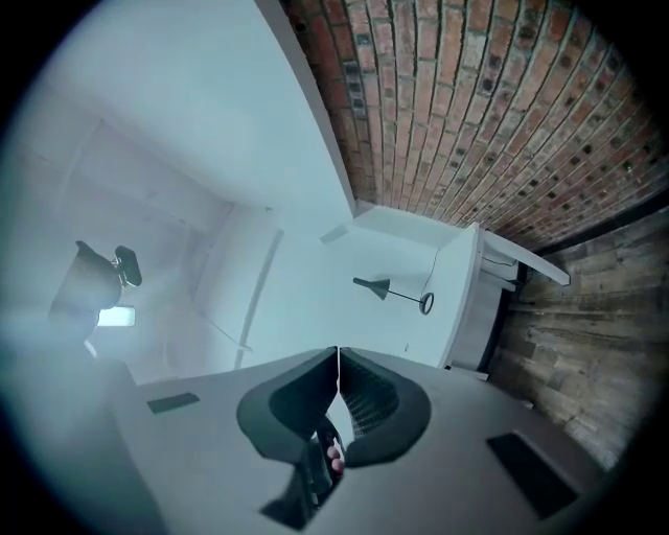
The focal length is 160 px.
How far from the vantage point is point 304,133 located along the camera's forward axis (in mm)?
465

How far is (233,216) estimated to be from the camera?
5.197 ft

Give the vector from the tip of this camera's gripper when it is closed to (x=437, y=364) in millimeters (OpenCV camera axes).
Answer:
(386, 317, 390)

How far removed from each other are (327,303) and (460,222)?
1057 mm

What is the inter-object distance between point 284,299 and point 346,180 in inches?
40.32

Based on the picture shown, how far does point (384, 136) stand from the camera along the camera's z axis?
50.9 cm

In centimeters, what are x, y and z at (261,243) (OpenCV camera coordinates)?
(-72.0, -22.4, 138.9)

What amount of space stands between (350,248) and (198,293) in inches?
74.90

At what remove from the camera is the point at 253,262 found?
1.38 m

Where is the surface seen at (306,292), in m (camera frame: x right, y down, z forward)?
(-0.256, 0.194, 1.247)

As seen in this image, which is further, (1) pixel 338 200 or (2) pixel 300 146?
(1) pixel 338 200

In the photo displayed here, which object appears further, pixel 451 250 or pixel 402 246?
pixel 402 246

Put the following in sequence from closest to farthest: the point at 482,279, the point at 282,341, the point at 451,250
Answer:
1. the point at 451,250
2. the point at 482,279
3. the point at 282,341

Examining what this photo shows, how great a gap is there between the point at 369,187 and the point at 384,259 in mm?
509

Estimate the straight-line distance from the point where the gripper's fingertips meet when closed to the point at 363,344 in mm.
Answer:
1082

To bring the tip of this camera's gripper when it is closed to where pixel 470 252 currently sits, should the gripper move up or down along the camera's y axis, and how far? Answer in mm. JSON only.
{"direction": "up", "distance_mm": 114}

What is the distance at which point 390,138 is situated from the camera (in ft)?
1.66

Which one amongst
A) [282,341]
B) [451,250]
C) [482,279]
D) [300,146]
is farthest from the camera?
[282,341]

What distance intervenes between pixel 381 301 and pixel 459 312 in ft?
1.99

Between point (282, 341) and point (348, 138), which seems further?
point (282, 341)

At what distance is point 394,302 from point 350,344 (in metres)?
0.43

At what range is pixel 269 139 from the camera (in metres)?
0.53

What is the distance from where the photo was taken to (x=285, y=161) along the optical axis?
65.9cm

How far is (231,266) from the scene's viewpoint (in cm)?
145.5

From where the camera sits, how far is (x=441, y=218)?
0.87 metres

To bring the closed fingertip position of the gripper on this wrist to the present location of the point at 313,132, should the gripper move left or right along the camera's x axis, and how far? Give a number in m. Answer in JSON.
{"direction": "left", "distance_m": 0.083}

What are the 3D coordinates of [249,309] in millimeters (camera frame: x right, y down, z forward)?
(-819, 385, 1316)
